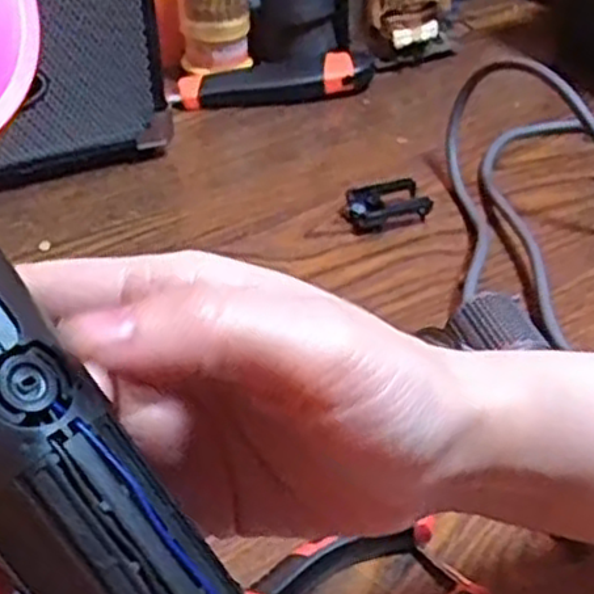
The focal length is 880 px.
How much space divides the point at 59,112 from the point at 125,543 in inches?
16.57

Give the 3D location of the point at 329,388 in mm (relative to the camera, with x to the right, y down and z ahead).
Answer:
(7, 19, 177)

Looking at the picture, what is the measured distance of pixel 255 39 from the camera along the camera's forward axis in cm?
66.7

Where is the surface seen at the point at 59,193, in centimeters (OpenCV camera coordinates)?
(-14.3, -6.1, 54.8)

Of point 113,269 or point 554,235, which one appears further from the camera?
point 554,235

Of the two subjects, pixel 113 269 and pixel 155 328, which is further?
pixel 113 269

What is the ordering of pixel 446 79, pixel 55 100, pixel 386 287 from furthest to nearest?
pixel 446 79, pixel 55 100, pixel 386 287

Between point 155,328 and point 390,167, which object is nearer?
point 155,328

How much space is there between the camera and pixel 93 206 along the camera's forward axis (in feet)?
1.75

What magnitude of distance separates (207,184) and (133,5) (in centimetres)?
10.7

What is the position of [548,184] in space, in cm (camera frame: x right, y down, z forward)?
(15.8, -7.0, 55.9)

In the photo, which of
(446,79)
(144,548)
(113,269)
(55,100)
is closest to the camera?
(144,548)

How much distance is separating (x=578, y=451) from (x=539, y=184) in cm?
35.9

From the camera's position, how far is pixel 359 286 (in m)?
0.48

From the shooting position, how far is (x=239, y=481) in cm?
21.2

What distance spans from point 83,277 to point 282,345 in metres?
0.05

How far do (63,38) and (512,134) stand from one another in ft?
0.95

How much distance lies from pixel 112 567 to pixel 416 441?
70 mm

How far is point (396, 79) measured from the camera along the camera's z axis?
26.66 inches

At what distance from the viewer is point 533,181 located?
56.0 centimetres

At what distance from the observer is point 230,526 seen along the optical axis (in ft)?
0.70

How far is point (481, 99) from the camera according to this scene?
640mm

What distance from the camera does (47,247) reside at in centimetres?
50.6
